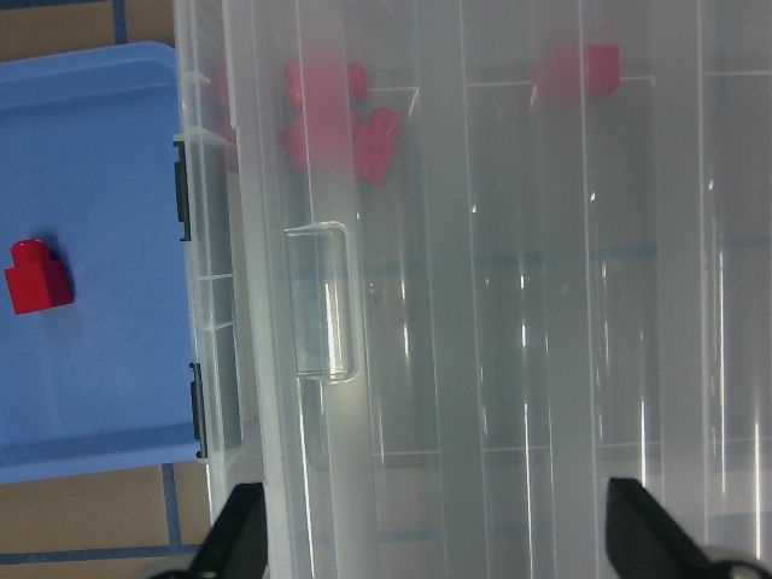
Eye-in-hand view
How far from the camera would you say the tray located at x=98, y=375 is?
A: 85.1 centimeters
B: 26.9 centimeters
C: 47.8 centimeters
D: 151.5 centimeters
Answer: C
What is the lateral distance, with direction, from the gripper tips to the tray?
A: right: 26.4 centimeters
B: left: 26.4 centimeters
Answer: B
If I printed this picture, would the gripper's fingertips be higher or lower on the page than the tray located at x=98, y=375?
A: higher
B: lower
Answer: B
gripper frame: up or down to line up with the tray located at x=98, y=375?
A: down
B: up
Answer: A
